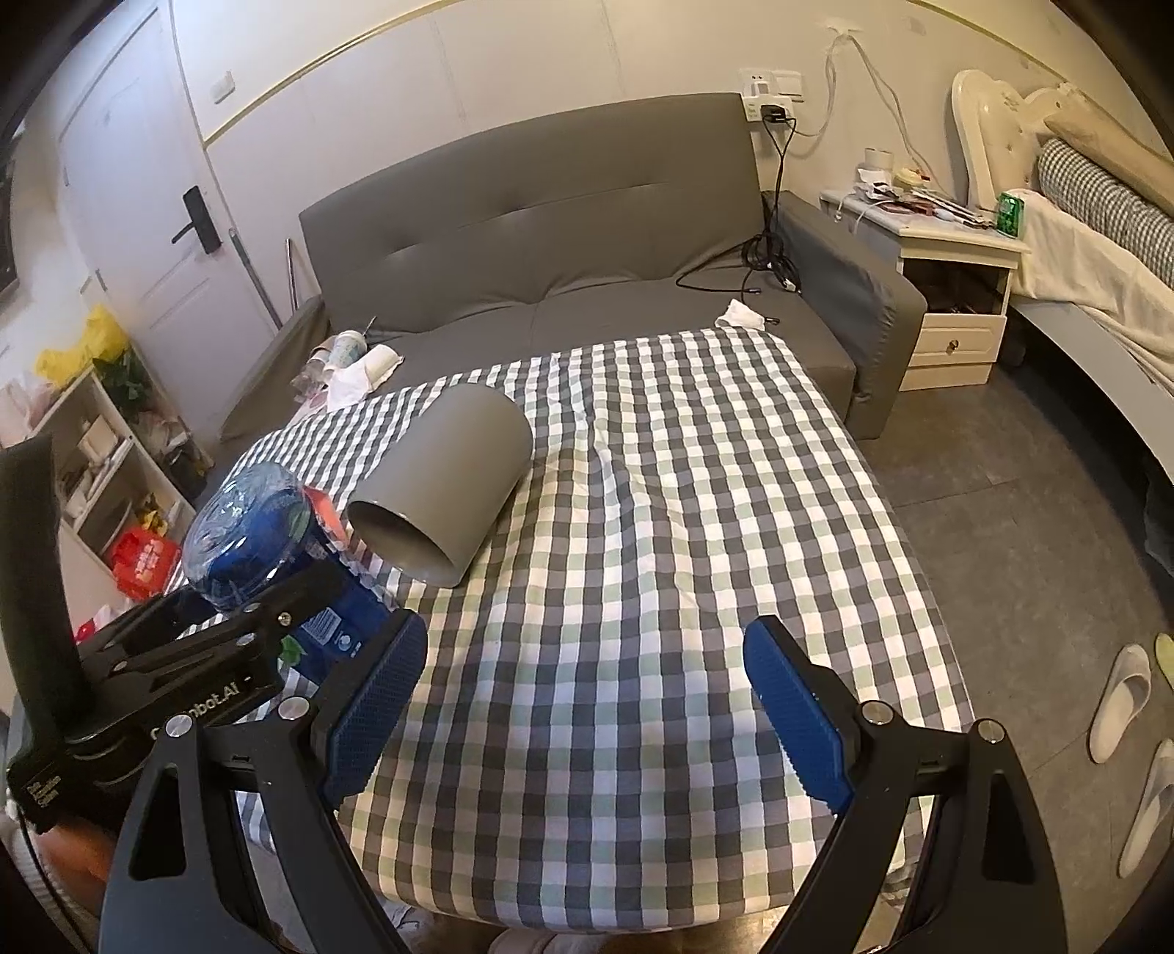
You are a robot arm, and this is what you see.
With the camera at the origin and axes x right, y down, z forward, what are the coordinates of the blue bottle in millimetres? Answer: [-126, 15, 141]
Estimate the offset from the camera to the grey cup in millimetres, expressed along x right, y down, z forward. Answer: [-72, 4, 200]
